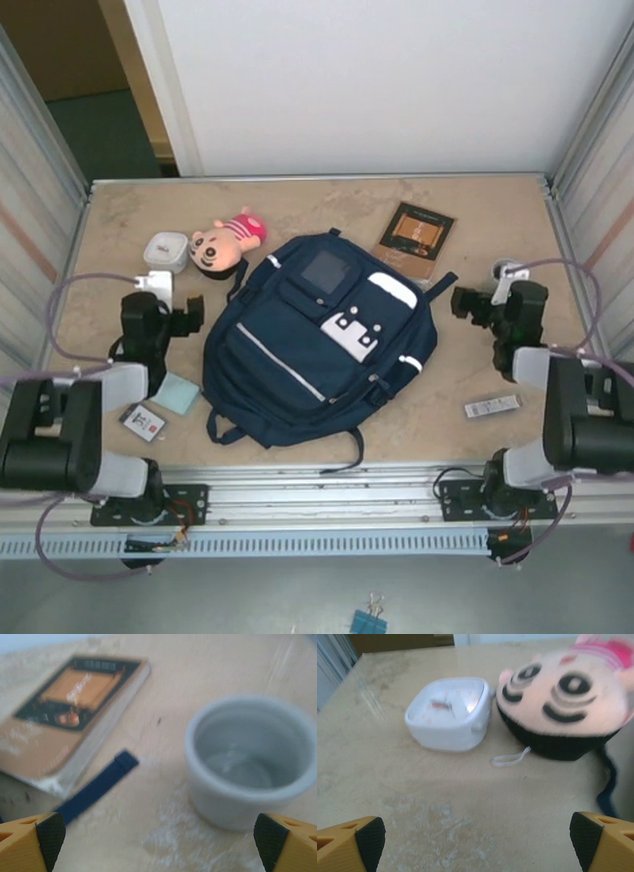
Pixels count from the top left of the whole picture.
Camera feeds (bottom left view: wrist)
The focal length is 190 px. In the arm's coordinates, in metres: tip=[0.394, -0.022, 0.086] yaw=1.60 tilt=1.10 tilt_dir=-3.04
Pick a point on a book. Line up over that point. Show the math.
Book: at (74, 698)
Where the gripper would land: (174, 852)
Error right in the image ≈ -0.116 m
Error up in the image ≈ 0.175 m
Image right, in the arm's axes = (cos(yaw), sin(yaw)) = (cos(1.60), sin(1.60)) = (-0.029, 1.000)
Image up, in the arm's axes = (-sin(yaw), cos(yaw)) = (-1.000, -0.029)
Move = error right × image right + error up × image up = -0.116 × (-0.029, 1.000) + 0.175 × (-1.000, -0.029) = (-0.172, -0.121) m
Target = tip + move = (0.394, -0.022) + (-0.172, -0.121) = (0.222, -0.143) m
Distance to move = √((-0.172)² + (-0.121)²) = 0.210 m
Lined up to begin with (within 0.02 m)? 0.210 ≥ 0.02, so no
